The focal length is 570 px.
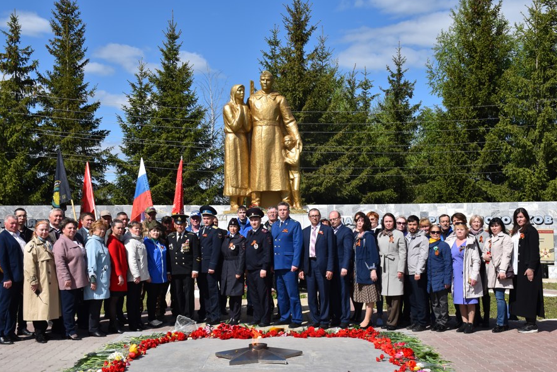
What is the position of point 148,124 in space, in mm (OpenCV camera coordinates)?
(-5718, -2700, 25047)

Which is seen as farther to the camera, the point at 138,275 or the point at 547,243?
the point at 547,243

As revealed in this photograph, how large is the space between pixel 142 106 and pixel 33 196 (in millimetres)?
6126

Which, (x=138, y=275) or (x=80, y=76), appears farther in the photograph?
(x=80, y=76)

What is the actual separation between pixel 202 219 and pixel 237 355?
3127 mm

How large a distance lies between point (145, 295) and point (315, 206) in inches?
248

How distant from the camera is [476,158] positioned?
23544 mm

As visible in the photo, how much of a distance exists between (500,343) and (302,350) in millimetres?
2313

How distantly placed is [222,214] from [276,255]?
3.98 m

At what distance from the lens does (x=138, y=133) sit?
24764 mm

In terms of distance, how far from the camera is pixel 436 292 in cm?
744

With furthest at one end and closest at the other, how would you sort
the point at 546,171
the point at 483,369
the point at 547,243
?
the point at 546,171
the point at 547,243
the point at 483,369

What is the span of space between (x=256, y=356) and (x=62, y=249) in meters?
3.01

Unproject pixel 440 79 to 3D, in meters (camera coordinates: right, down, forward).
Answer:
(8.66, -5.69, 30.58)

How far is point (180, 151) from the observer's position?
80.8ft

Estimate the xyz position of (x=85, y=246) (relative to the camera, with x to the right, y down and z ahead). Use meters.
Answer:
(-2.51, 0.79, 7.41)

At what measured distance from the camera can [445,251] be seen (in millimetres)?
7456

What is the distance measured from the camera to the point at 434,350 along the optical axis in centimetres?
616

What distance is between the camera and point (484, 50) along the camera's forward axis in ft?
77.9

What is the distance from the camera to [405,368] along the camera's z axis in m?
5.26

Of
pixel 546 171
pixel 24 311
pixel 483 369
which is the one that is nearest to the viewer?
pixel 483 369

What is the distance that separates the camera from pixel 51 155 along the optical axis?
24329mm

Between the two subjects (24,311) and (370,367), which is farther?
(24,311)
